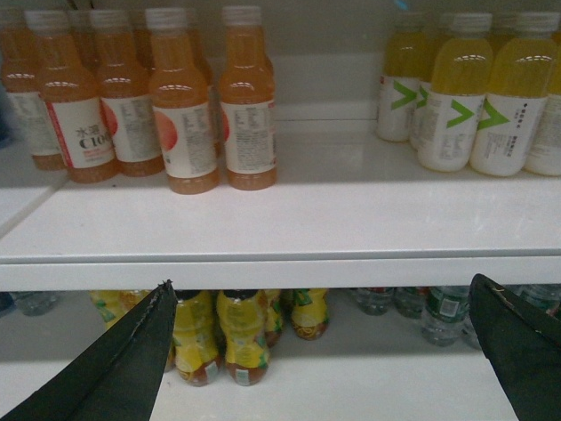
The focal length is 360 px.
Q1. depth from camera for pixel [113, 332]
A1. Pixel [113, 332] lies at roughly 77 mm from the camera.

Q2. Depth estimate for pixel [243, 383], please.
A2. In this image, the depth of pixel [243, 383] is roughly 520 mm.

Q3. So how far away from us is pixel [272, 158] in this picture?
A3. The scene depth at pixel [272, 158] is 434 mm.

